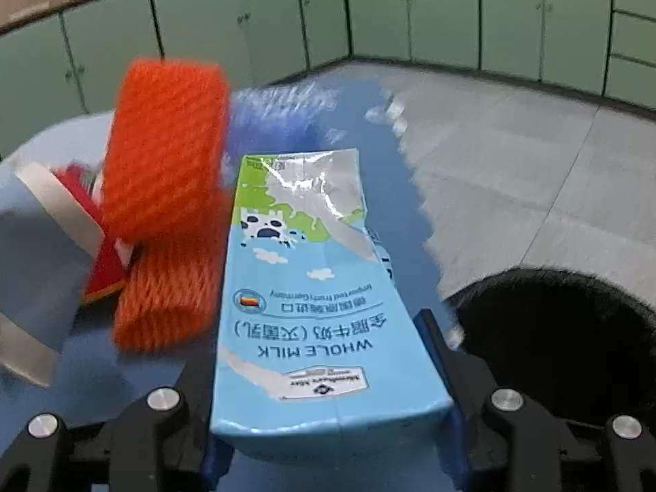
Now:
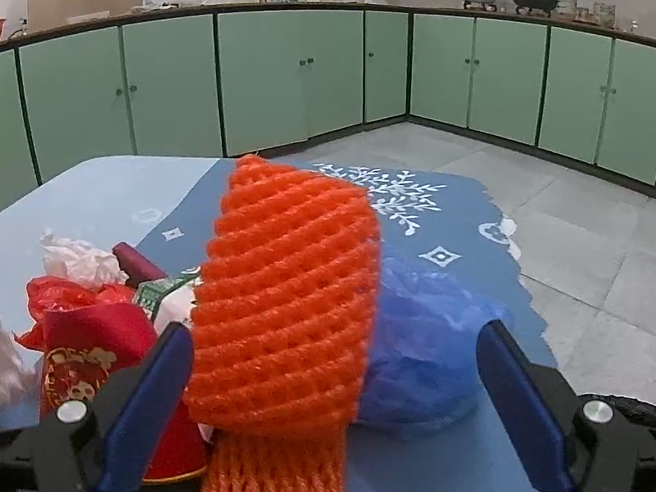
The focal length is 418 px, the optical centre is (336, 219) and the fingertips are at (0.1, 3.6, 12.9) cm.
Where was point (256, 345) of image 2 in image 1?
[140, 169]
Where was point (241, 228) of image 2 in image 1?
[131, 102]
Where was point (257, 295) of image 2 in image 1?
[145, 135]
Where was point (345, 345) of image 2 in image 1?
[197, 153]
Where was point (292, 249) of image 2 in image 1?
[164, 106]
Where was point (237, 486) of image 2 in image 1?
[141, 283]
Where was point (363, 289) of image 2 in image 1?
[210, 119]
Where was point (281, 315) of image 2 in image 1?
[155, 146]
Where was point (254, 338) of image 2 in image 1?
[139, 165]
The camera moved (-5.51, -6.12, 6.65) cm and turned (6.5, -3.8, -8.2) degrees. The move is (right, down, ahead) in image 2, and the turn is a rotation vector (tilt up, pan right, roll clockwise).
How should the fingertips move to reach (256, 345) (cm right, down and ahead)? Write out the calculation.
Match in image 1: (140, 169)
Lens distortion: too large to triangulate
Depth ≈ 13.5 cm
Right of the camera ≈ -2.7 cm
Down from the camera ≈ 4.3 cm
Offset = (right, down, depth) − fingertips = (-2.7, 4.3, 13.5) − (0.1, 3.6, 12.9) = (-2.8, 0.7, 0.6) cm
Is that point where the fingertips would close? maybe
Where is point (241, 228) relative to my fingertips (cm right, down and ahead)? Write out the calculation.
Match in image 1: (131, 102)
Lens distortion: too large to triangulate
Depth ≈ 15.2 cm
Right of the camera = (x − centre x) × depth / focal length = (241 − 336) × 15.2 / 418 = -3.5 cm
Down from the camera = (y − centre y) × depth / focal length = (228 − 219) × 15.2 / 418 = 0.3 cm
Offset = (right, down, depth) − fingertips = (-3.5, 0.3, 15.2) − (0.1, 3.6, 12.9) = (-3.6, -3.3, 2.3) cm
Is that point where the fingertips would close? no
